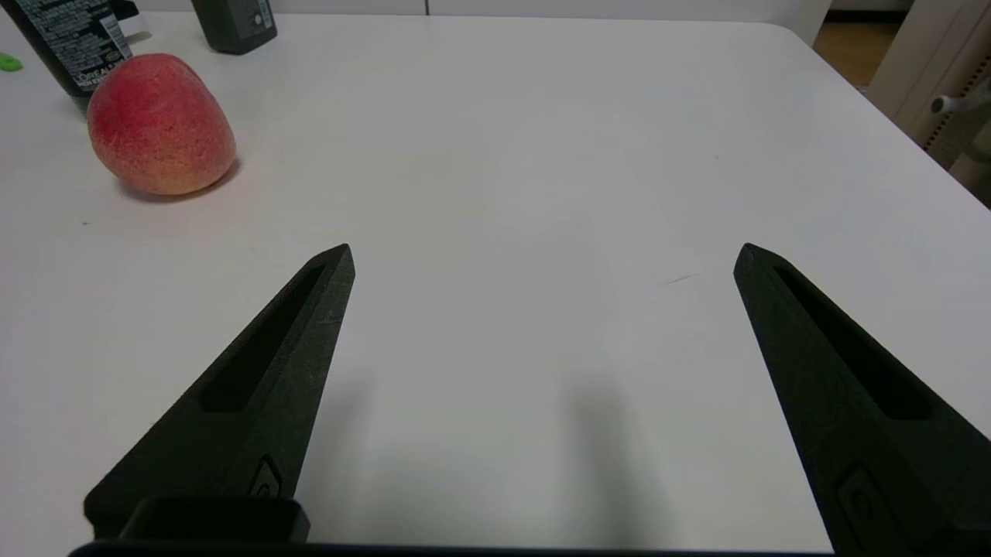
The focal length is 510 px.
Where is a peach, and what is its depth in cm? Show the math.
Location: (159, 128)
Edge pixels: (107, 167), (209, 93)
Apparent size = √((209 − 107)² + (167 − 93)²) = 126 px
Actual size ≈ 7.4 cm
Distance = focal length × actual size ÷ apparent size = 510 × 7.4 ÷ 126 = 30.0 cm
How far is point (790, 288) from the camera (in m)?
0.116
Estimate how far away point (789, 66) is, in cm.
48.7
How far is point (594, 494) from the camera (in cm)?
18.8
